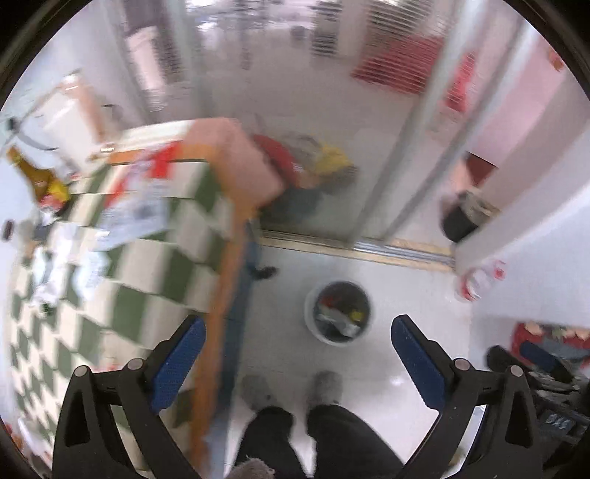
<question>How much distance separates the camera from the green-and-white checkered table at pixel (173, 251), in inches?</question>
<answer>11.0 in</answer>
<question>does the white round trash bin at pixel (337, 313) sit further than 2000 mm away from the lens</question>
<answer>no</answer>
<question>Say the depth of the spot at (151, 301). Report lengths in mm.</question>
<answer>243 mm</answer>
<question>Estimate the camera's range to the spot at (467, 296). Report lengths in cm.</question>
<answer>92.9 cm</answer>
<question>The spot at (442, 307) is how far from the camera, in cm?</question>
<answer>100.3 cm</answer>
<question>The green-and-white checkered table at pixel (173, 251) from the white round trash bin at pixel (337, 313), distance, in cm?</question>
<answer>72.2 cm</answer>
